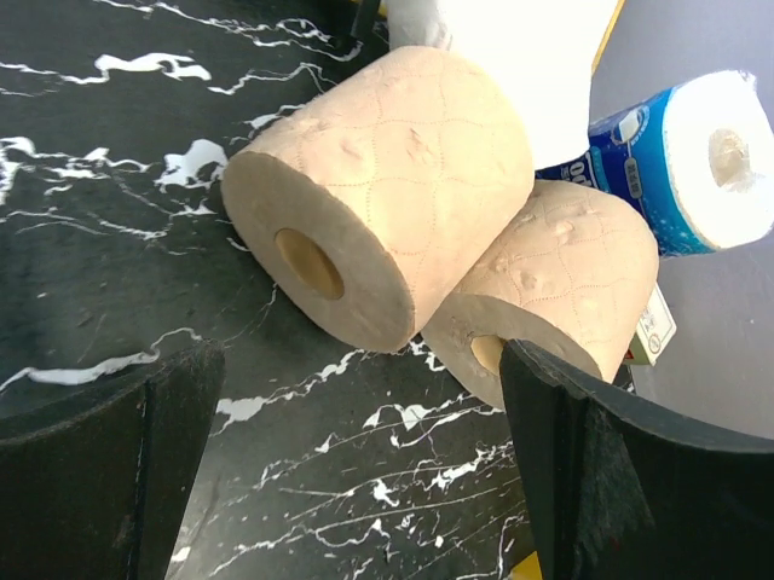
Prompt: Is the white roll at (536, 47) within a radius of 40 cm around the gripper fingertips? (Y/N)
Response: Y.

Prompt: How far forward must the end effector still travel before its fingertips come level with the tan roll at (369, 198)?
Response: 5.4 cm.

